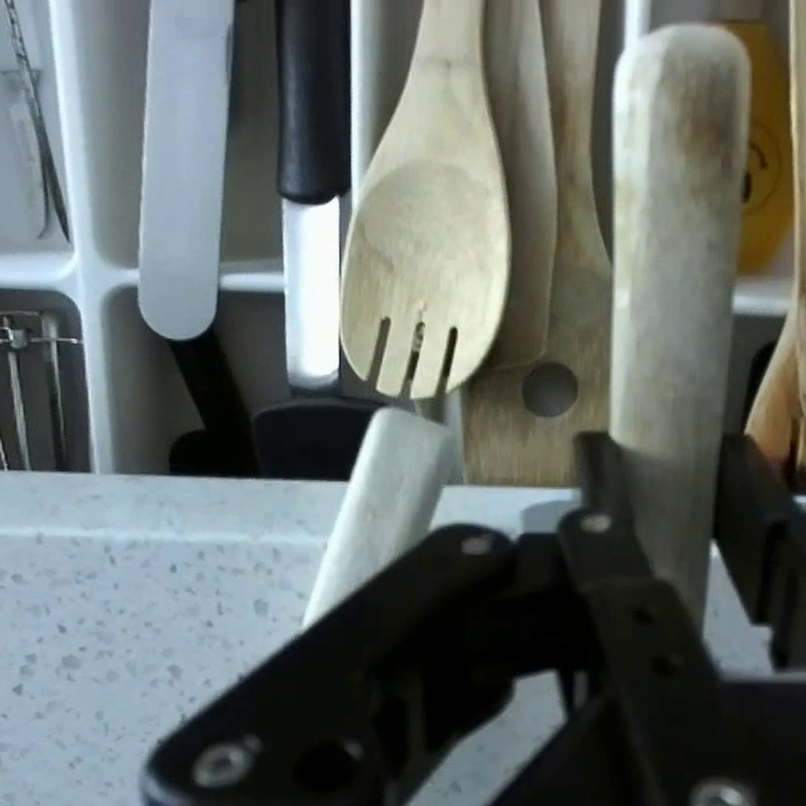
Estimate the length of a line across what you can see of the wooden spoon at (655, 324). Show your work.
Actual size ≈ 2.3 cm
Edge pixels: (611, 322), (731, 330)
Apparent size = √((731 - 611)² + (330 - 322)²) = 120 px
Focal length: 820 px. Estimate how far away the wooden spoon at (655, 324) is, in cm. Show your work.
Depth = focal length · actual size / apparent size = 820 · 2.3 / 120 = 15.7 cm
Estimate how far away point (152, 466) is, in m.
0.32
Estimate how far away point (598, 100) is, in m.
0.28
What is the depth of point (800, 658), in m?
0.12
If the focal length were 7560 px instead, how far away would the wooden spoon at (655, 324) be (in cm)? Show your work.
Depth = focal length · actual size / apparent size = 7560 · 2.3 / 120 = 144.9 cm
